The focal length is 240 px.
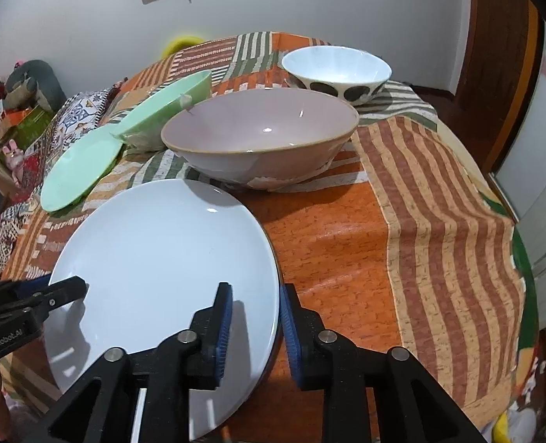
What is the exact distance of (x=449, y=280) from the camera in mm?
127

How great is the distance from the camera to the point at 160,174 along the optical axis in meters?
0.210

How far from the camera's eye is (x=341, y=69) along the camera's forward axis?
29.2cm

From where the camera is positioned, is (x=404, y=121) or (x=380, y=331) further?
(x=404, y=121)

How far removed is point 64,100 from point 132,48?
0.606m

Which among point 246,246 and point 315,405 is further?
point 246,246

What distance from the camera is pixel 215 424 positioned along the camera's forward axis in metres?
0.082

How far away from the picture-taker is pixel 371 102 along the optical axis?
264 millimetres

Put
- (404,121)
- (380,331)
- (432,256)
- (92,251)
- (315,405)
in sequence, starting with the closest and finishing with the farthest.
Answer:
(315,405) → (380,331) → (432,256) → (92,251) → (404,121)

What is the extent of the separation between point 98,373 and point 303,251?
0.410 ft

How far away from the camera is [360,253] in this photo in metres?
0.143

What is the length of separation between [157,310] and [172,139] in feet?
0.410

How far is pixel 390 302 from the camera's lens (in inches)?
4.95

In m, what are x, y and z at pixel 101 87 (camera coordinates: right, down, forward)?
(-1.081, -0.904, 1.092)

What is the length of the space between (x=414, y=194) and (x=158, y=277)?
19.9 centimetres

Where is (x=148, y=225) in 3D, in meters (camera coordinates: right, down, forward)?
(-0.097, 0.003, 0.171)

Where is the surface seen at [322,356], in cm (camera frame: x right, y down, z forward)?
(1.7, 4.4, 7.0)

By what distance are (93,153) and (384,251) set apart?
41.8 centimetres

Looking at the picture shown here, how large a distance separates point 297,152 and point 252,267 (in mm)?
69

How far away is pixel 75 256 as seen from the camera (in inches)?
6.08

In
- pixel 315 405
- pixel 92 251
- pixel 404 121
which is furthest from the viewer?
pixel 404 121

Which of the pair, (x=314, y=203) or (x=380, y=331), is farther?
(x=314, y=203)

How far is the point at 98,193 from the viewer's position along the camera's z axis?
0.739ft
